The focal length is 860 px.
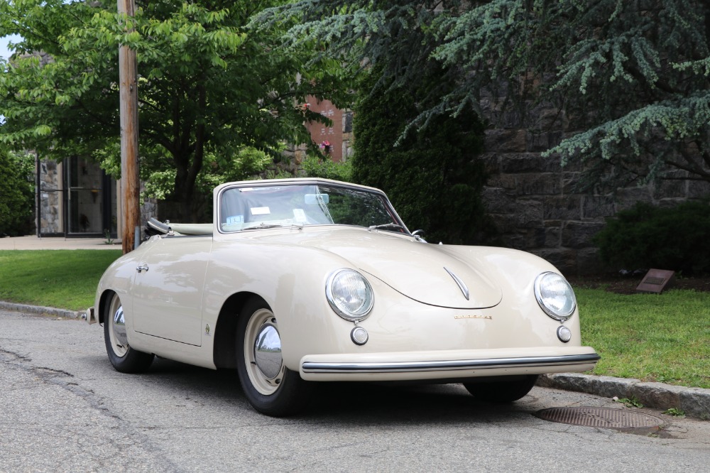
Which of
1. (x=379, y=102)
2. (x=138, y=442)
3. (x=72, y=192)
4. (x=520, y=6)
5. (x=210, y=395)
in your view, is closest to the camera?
(x=138, y=442)

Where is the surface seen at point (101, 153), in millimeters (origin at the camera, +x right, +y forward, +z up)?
(-5941, 20281, 1958)

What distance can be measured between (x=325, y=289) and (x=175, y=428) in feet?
3.82

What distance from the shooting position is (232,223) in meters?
6.09

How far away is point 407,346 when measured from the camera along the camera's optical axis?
4707 mm

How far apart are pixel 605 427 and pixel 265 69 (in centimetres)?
1134

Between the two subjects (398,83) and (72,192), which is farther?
(72,192)

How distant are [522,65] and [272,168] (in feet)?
57.2

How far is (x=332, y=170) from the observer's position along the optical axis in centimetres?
2186

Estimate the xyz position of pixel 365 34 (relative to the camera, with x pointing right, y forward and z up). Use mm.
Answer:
(125, 10531, 2462)

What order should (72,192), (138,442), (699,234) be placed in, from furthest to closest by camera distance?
1. (72,192)
2. (699,234)
3. (138,442)

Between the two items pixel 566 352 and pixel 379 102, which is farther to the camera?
pixel 379 102

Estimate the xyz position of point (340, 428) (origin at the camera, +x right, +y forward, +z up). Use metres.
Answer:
(-0.08, 4.89, -1.09)

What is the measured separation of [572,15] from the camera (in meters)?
10.4

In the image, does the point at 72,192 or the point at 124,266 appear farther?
the point at 72,192

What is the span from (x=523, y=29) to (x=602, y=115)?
59.7 inches

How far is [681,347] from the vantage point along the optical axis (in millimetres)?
6914

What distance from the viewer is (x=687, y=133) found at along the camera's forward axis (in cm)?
870

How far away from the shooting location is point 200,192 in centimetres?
2589

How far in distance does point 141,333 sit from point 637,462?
12.1 ft

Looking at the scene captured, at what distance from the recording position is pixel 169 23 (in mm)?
13500

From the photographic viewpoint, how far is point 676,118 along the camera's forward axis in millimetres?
8633

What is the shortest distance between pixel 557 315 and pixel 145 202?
27.6m
